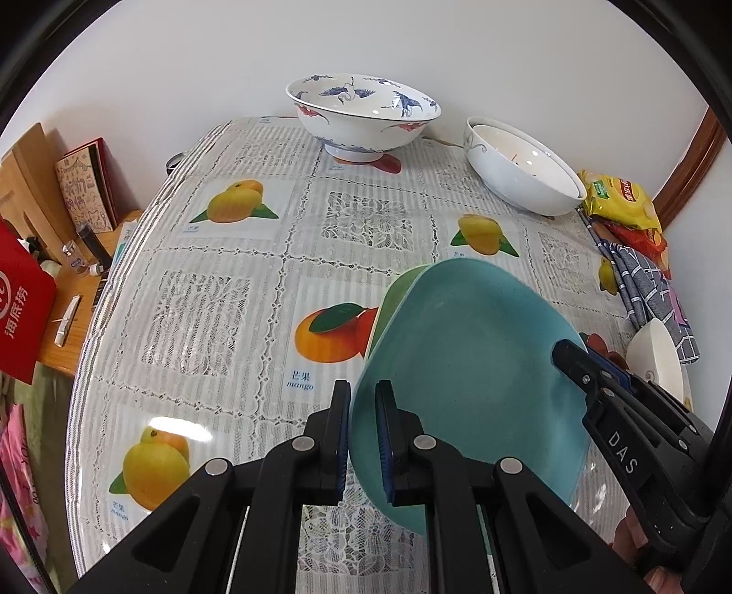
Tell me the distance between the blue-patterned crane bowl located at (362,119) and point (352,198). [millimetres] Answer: 82
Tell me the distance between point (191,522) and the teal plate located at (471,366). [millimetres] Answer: 150
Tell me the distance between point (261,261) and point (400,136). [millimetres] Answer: 186
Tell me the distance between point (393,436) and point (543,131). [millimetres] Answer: 539
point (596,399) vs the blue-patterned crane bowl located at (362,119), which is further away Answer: blue-patterned crane bowl located at (362,119)
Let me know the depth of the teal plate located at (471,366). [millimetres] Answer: 150
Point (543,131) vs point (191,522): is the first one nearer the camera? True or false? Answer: False
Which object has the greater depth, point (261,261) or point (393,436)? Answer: point (261,261)
